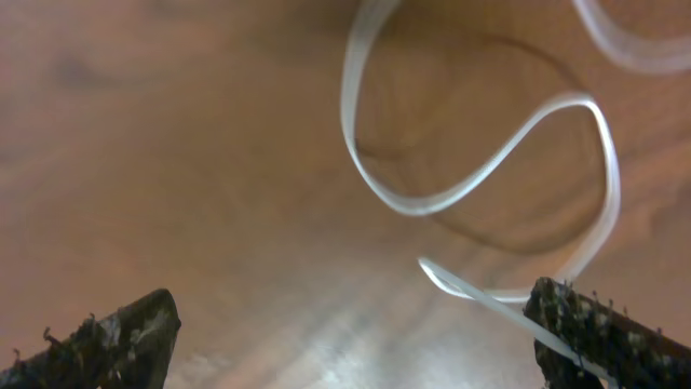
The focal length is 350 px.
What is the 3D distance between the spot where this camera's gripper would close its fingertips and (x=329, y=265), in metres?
0.136

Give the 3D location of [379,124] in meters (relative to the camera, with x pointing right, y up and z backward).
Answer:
(0.023, 0.042, -0.217)

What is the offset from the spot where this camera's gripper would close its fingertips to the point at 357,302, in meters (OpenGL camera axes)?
(0.010, -0.037, -0.136)

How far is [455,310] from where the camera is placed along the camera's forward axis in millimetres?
224

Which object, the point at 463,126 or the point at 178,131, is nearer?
the point at 463,126

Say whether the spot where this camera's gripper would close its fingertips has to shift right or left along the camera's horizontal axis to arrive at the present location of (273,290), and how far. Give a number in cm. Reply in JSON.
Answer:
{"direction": "left", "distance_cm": 4.6}

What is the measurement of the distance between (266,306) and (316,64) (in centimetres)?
16.3

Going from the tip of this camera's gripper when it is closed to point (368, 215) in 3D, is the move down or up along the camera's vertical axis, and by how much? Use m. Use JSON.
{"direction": "up", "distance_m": 0.020}

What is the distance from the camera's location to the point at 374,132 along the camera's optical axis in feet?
0.715

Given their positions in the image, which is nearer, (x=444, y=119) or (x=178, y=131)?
(x=444, y=119)

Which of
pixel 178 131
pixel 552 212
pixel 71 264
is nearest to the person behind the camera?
pixel 552 212

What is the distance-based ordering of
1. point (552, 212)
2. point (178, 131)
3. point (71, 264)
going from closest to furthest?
point (552, 212)
point (178, 131)
point (71, 264)

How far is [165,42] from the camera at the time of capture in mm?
227

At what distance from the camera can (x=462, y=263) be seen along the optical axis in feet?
0.722

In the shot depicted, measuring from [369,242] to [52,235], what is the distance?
230mm

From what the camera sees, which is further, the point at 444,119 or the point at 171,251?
the point at 171,251

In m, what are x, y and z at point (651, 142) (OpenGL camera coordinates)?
(0.179, 0.029, -0.200)

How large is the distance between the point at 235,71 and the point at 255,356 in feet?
0.631

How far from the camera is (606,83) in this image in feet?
0.655

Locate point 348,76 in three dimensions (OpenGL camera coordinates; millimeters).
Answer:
(4, 72, -216)

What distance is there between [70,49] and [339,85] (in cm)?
18.6

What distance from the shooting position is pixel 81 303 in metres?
0.255

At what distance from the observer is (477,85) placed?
0.208 metres

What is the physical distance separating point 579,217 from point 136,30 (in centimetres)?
30.4

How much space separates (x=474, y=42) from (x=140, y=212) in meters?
0.243

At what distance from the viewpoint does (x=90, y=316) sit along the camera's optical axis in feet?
0.838

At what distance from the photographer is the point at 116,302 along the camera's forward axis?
25.2 centimetres
